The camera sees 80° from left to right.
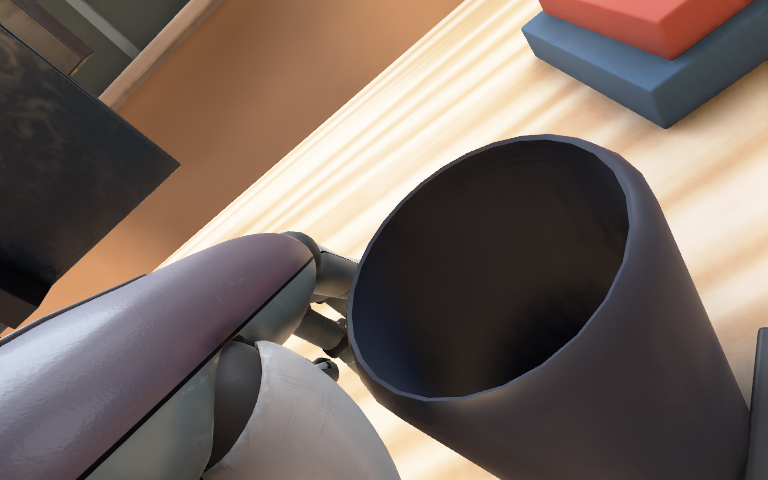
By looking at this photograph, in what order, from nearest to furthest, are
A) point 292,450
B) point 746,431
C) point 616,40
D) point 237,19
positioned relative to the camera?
point 292,450
point 746,431
point 616,40
point 237,19

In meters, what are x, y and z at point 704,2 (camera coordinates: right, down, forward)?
(0.172, -0.127, 0.246)

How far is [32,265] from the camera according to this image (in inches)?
26.82

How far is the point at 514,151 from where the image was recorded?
0.144 metres

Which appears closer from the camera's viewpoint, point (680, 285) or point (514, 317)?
point (680, 285)

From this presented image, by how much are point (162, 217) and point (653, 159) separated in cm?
145.0

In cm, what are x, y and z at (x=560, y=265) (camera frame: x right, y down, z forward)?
(7.1, 1.0, 18.5)

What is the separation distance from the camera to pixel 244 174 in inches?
55.44

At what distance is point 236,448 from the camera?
7.5 centimetres

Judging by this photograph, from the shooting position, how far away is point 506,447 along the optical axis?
10.2 centimetres

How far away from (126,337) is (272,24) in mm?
1280

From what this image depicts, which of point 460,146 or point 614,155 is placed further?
point 460,146

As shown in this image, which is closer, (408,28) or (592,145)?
(592,145)

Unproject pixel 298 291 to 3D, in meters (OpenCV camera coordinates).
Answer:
(-0.020, 0.012, 0.110)

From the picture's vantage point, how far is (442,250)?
0.567 ft

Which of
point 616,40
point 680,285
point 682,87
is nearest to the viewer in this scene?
point 680,285

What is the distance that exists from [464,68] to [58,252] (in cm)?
62.8

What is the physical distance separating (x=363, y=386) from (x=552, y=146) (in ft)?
0.735

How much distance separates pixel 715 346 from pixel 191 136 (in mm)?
1389

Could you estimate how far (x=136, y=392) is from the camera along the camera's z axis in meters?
0.063

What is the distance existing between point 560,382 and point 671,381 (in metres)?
0.034

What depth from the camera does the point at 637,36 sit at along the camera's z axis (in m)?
0.277

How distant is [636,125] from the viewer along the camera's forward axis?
295 mm
